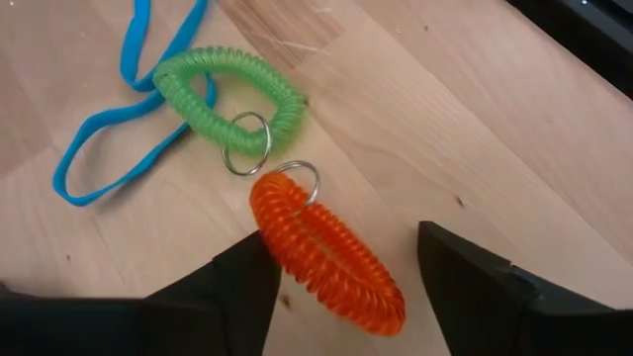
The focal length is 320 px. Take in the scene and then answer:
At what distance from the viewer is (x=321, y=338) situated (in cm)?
9.7

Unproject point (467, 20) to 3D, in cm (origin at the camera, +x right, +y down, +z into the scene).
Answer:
(5.4, -5.9, 11.6)

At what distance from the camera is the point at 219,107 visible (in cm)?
11.9

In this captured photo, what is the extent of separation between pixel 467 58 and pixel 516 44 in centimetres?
1.8

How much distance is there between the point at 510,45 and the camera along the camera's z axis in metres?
0.112

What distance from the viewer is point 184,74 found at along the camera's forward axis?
111 millimetres

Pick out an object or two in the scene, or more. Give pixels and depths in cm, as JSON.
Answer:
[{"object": "counter", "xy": [475, 129], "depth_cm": 10.7}]

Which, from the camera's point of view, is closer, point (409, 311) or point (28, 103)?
point (409, 311)

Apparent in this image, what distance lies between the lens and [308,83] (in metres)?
0.117

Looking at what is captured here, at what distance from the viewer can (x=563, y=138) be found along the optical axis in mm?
103

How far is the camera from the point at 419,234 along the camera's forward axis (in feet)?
0.336

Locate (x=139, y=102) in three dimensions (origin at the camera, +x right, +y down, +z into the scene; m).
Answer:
(-0.070, -0.031, 0.124)

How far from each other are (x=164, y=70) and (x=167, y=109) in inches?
0.66

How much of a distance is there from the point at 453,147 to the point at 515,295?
0.057 m

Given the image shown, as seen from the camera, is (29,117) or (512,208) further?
(29,117)

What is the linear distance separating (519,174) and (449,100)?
0.109 feet

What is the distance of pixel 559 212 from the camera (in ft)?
0.321
